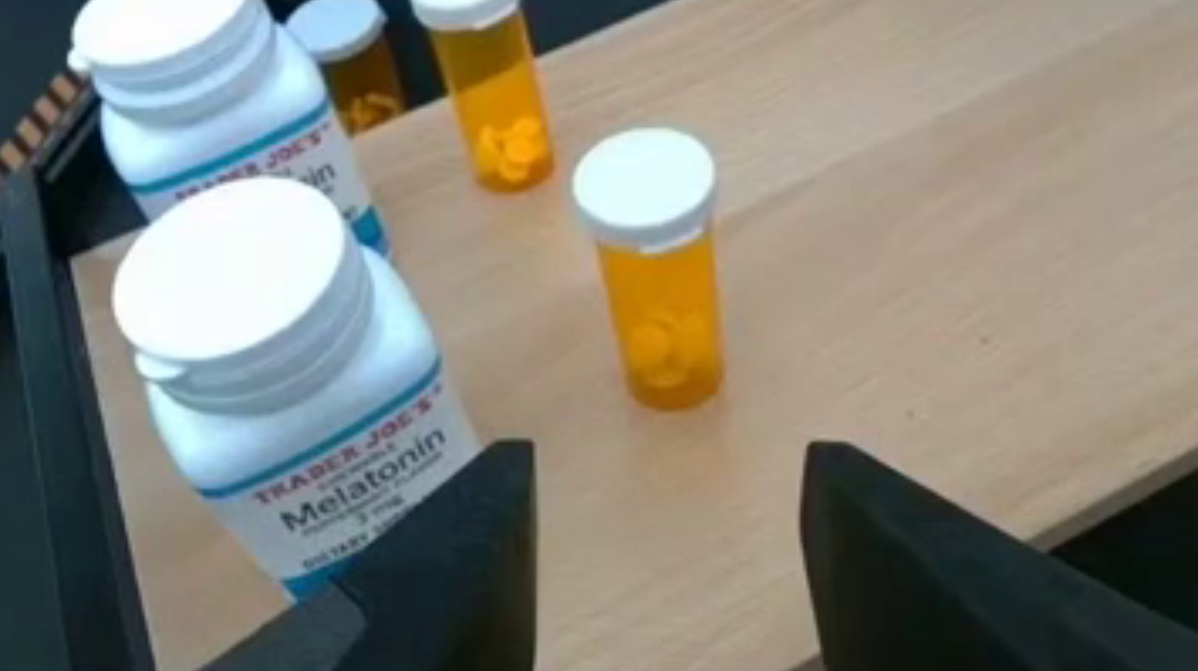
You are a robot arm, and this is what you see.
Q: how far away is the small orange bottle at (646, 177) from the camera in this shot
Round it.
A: Roughly 8 in.
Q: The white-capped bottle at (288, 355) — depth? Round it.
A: It's about 7 in away.
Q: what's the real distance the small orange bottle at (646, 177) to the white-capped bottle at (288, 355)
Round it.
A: Roughly 3 in.
